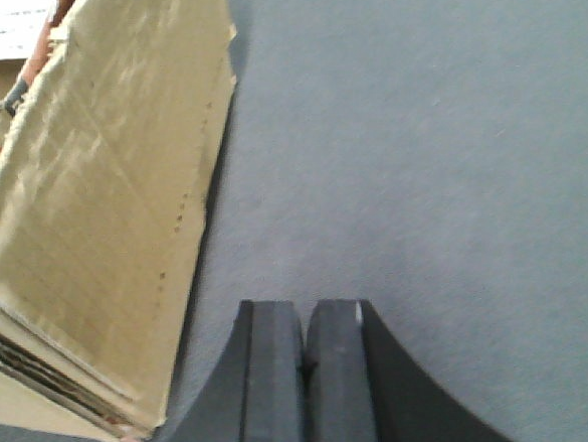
<question>Tell me whether the spot at <364, 16> is closer to the camera than the spot at <198, 349>. Write 1 for yes and 0 for no.</question>
<answer>0</answer>
<question>Tell me whether the spot at <324, 262> is closer to the camera than the spot at <16, 382>. Write 1 for yes and 0 for no.</question>
<answer>0</answer>
<question>Tell me whether the spot at <321, 259> is closer to the camera than the spot at <255, 102>. Write 1 for yes and 0 for no.</question>
<answer>1</answer>
<question>Estimate depth: the spot at <457, 273>. Report lengths in metres. Just the number.</question>
<answer>0.350</answer>
<question>Quick check: how far is the spot at <364, 16> from the spot at <16, 382>? Report lengths in metres. Just the number.</question>
<answer>0.451</answer>
<question>What's the spatial distance between the spot at <324, 262> and the spot at <457, 273>? Report lengths in metres. Just the number.</question>
<answer>0.095</answer>
